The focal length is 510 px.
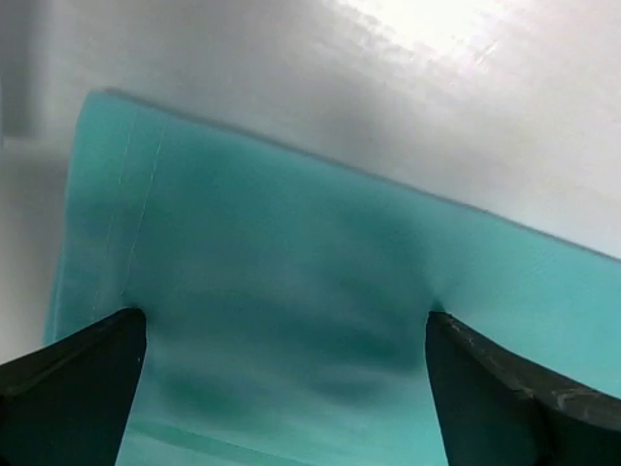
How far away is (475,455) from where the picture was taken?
0.345 feet

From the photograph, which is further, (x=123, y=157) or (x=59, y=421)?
(x=123, y=157)

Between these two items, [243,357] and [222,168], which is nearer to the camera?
[222,168]

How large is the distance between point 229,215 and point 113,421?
0.061 meters

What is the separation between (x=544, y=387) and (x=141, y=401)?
126 mm

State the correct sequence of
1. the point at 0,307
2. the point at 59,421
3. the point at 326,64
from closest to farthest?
the point at 59,421
the point at 326,64
the point at 0,307

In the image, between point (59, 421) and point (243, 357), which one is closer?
point (59, 421)

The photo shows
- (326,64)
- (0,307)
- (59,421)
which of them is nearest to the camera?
(59,421)

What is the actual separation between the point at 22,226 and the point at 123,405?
5.6cm

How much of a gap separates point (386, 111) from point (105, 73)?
0.227ft

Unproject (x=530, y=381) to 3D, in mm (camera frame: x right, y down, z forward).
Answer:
(40, 27, 90)

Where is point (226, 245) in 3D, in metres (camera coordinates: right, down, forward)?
(-0.024, 0.004, 0.142)

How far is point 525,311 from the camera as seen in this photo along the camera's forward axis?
160mm

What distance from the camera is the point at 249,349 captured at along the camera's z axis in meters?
0.157

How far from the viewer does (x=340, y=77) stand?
0.415ft

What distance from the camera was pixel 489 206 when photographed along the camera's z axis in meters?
0.146

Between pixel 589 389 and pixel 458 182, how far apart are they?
7.0cm

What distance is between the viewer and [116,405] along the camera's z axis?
125mm

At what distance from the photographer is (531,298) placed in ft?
0.520

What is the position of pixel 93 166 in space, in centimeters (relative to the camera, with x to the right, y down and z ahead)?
(-5.6, -1.7, 13.0)

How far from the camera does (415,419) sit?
175 mm

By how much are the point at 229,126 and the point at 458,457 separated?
9.8 cm

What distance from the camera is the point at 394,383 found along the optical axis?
0.167m
